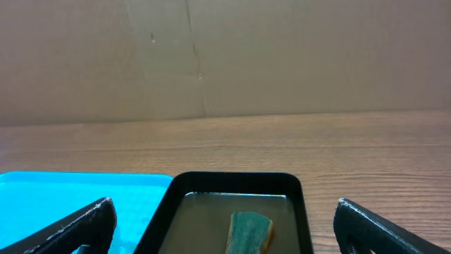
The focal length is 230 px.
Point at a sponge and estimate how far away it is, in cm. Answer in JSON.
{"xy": [251, 226], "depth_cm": 27.0}
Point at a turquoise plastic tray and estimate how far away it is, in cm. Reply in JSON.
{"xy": [43, 196], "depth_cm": 40.7}
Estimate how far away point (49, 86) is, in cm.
68.3
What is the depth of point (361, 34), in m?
0.51
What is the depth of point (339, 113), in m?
0.60
